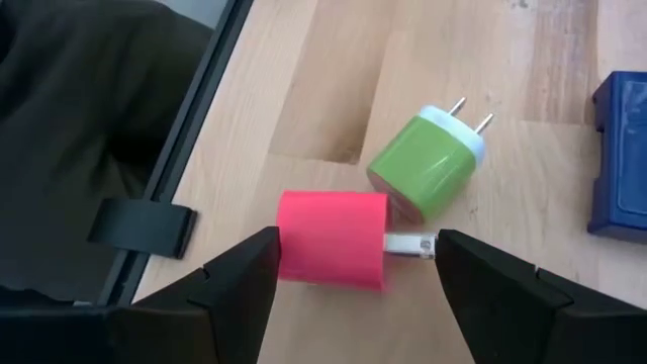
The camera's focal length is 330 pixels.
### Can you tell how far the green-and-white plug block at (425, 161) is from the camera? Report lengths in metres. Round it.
approximately 0.11 metres

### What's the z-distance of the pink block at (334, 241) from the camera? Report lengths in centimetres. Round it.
approximately 11 centimetres

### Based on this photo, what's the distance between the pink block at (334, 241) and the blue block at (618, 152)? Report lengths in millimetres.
approximately 100 millimetres

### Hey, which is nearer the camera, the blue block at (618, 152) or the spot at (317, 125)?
the blue block at (618, 152)

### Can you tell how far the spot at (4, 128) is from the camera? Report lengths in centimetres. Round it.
approximately 39 centimetres

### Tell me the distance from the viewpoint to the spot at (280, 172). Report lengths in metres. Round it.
approximately 0.16 metres

